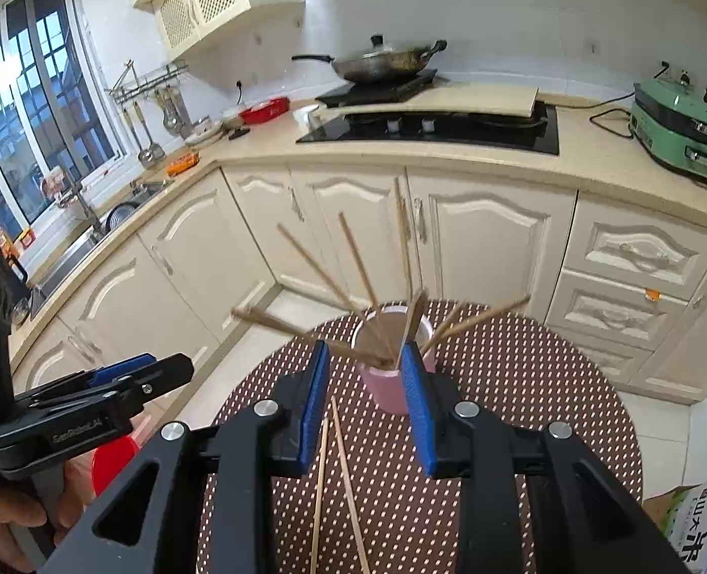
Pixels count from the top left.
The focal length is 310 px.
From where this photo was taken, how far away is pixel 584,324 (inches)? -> It's 26.9 in away.
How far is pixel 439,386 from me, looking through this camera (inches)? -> 3.6 in, roughly.
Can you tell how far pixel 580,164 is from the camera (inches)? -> Pixel 580,164 sits about 18.6 in away.
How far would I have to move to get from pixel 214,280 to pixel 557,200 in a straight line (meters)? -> I get 1.220 m.
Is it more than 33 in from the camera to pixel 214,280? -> yes
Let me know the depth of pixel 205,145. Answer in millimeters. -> The camera is 1292 mm from pixel 205,145.
